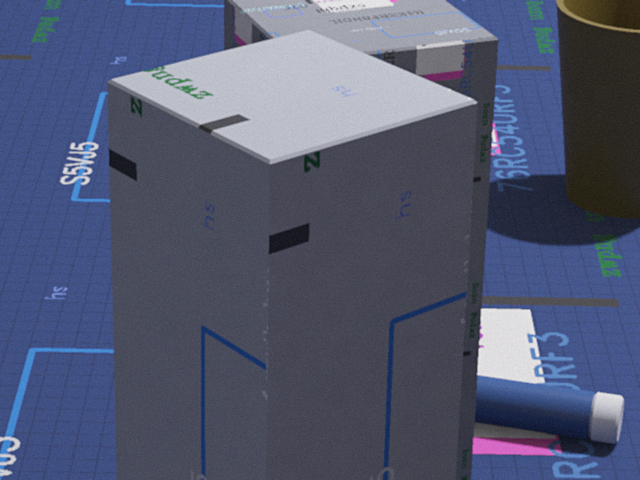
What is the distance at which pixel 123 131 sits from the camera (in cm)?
53.6

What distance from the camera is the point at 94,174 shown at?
98.5cm

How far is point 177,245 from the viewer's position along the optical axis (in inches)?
20.85

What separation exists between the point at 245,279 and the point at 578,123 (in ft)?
1.50

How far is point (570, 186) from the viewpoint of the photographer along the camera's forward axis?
3.167 feet

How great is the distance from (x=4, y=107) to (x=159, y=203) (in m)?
0.55

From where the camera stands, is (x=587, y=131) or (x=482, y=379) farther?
(x=587, y=131)

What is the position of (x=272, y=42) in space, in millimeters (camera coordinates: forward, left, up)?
(565, 13, 55)

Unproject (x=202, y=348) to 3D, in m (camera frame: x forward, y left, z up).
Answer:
(0.533, 0.031, -0.028)

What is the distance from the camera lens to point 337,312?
52.1 centimetres

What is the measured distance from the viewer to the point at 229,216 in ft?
1.66

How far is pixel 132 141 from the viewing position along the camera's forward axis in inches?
21.01

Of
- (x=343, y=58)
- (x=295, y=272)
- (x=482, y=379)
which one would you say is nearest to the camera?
(x=295, y=272)

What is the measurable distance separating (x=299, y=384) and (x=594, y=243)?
1.400ft

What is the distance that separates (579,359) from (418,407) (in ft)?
0.92

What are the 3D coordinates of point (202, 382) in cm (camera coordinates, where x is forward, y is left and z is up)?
(53.8, 3.1, -3.8)

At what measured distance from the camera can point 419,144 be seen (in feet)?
1.70

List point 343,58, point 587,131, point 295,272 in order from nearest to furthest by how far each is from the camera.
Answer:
point 295,272 < point 343,58 < point 587,131

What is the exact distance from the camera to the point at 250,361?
51.7 centimetres

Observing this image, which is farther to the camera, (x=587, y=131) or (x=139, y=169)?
(x=587, y=131)

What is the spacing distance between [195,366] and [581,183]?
0.45 metres

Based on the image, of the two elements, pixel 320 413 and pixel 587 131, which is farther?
pixel 587 131

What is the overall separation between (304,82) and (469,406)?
0.604ft
